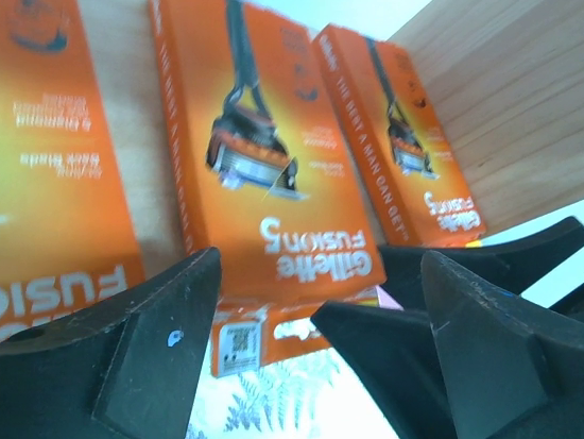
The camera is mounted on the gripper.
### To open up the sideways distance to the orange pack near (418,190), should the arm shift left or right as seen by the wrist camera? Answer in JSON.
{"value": "left"}

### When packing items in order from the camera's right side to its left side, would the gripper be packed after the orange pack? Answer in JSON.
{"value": "yes"}

